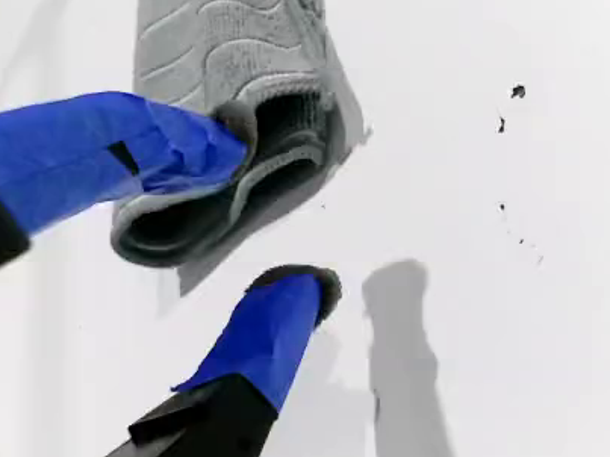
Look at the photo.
In camera coordinates, the point at x=578, y=329 has a depth of 4.7 in.
The Euclidean distance from the point at x=578, y=329 to the point at x=539, y=400 measures 0.6 in.
The camera is separated from the point at x=539, y=400 by 4.7 in.
